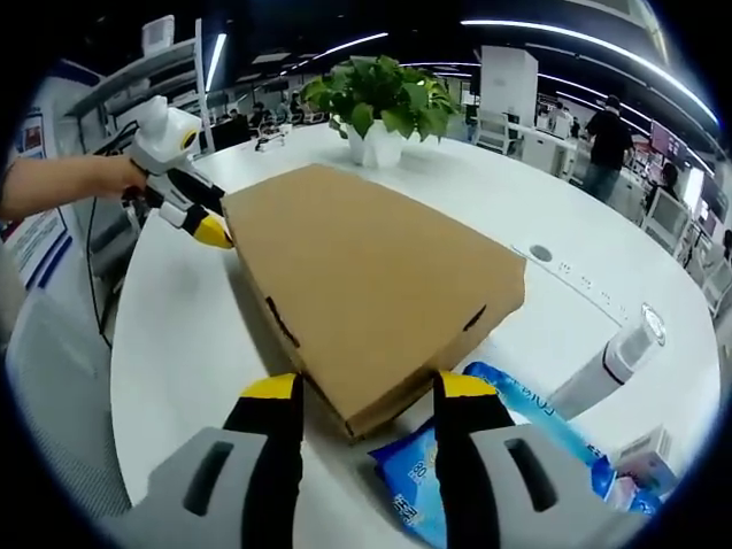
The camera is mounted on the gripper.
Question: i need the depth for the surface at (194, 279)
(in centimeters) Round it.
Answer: Depth: 28 cm.

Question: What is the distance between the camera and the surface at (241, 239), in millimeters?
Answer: It's about 186 mm away.

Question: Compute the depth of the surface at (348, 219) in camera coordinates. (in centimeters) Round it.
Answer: Around 19 cm.

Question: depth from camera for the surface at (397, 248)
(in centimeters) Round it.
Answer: It's 16 cm away.

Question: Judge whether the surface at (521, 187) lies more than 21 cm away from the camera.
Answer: Yep

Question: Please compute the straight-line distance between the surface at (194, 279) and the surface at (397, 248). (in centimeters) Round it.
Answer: It comes to 29 cm.

